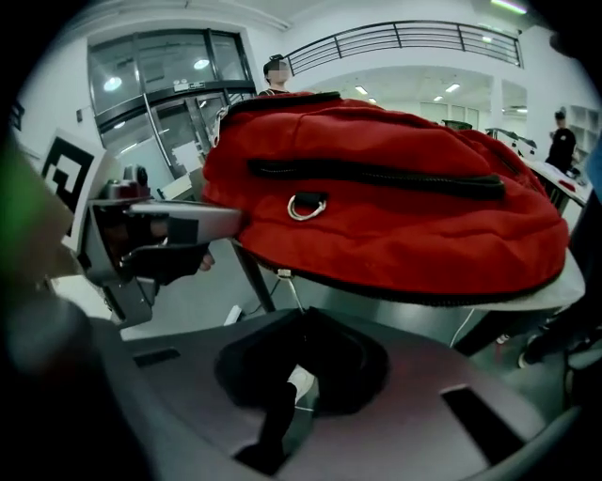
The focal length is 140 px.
> How distant is pixel (436, 215) from the long black zipper at (376, 178), in m?
~0.048 m
> Tell me the distance from the camera to the long black zipper at (376, 178). In m, please.
~0.087 m
> How far from the camera would you say pixel (342, 124) is, in m?
~0.085 m
